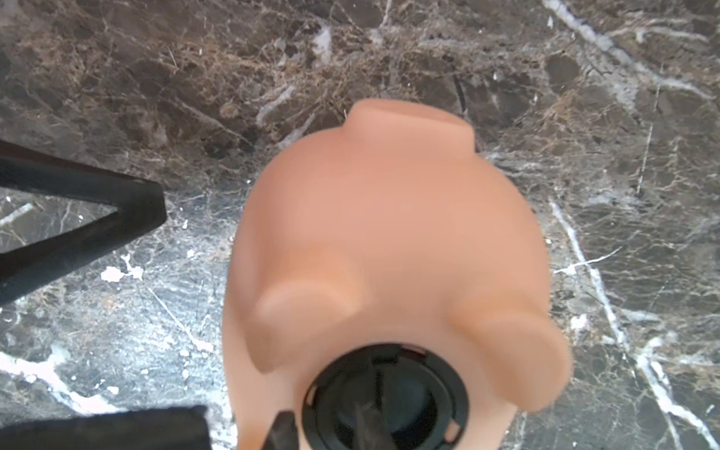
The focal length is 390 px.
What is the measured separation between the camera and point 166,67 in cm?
17.2

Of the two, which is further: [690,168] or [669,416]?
[669,416]

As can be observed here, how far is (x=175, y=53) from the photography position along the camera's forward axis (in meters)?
0.172

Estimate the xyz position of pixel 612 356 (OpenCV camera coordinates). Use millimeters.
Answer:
(130, 64, 217)

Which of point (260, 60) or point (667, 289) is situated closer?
point (260, 60)

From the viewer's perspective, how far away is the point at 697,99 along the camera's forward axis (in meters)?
0.200

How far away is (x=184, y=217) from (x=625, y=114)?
0.721ft

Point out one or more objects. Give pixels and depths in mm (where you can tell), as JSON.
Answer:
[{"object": "black round plug", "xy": [385, 407]}, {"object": "peach-pink piggy bank", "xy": [385, 249], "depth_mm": 91}]

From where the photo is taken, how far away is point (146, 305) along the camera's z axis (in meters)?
0.188

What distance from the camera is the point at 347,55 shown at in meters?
0.180

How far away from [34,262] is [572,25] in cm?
24.3

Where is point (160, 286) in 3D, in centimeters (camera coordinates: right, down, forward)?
(-10.1, 2.8, 18.8)

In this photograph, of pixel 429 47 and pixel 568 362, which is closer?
pixel 568 362

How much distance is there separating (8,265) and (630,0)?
28.0 centimetres

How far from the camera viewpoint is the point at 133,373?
0.193 m

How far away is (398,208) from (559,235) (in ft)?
0.465

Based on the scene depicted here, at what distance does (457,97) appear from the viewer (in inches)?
7.40

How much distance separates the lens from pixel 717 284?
0.216m
